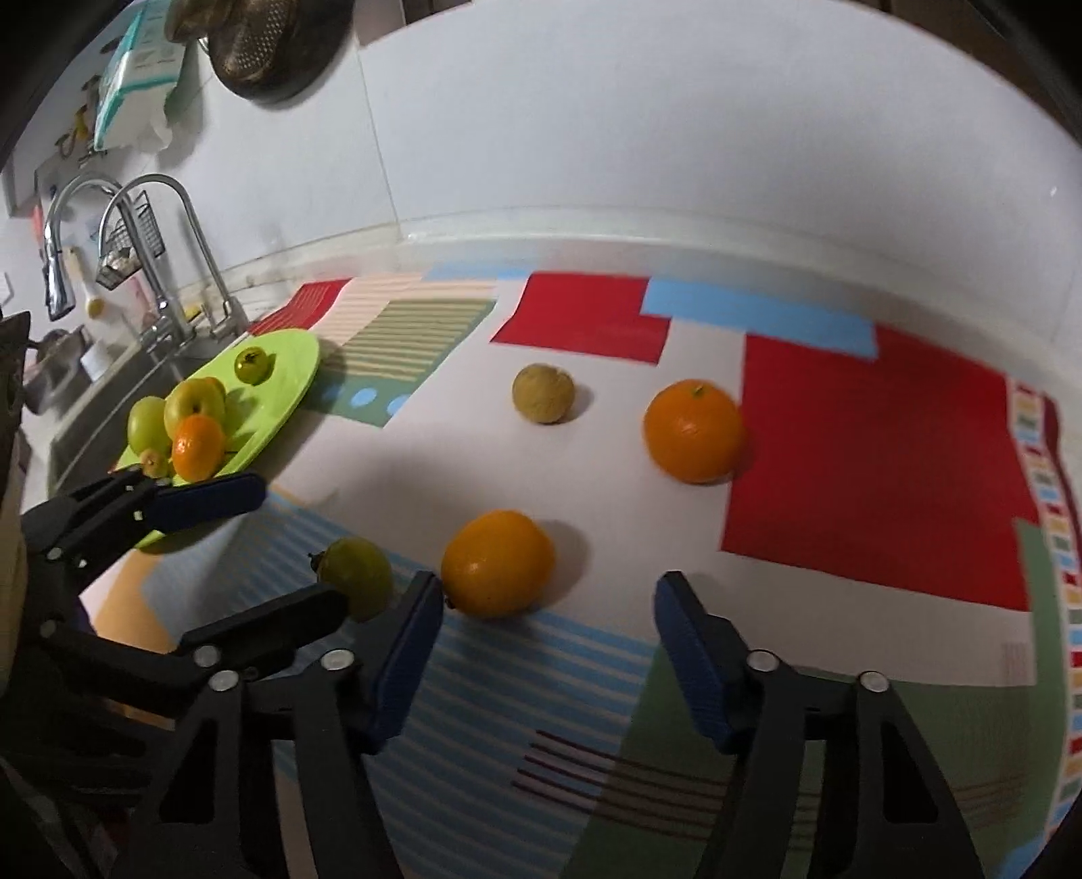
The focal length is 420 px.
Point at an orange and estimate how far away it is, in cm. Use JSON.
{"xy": [498, 562], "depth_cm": 11.8}
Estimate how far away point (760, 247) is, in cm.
22.3
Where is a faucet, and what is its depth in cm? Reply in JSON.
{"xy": [234, 322], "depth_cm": 37.0}
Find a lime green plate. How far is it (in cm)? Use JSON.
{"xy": [257, 410], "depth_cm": 23.8}
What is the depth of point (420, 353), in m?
0.257
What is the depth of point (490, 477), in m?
0.178
